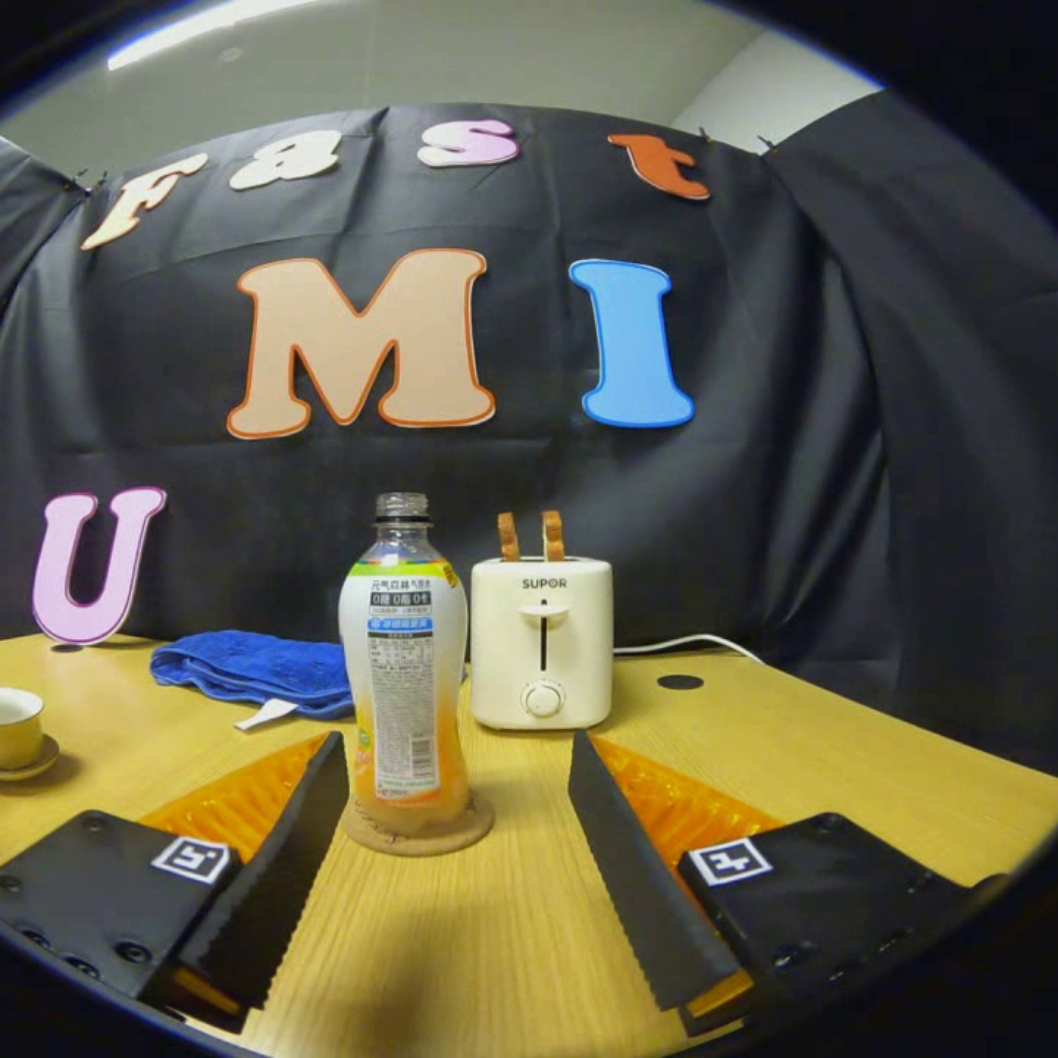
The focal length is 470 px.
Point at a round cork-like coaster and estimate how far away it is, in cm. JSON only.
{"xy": [459, 835], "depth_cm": 23.5}
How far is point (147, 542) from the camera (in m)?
0.684
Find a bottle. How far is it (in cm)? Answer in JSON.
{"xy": [400, 600], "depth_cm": 21.7}
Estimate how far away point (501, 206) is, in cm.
59.5
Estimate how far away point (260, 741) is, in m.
0.368
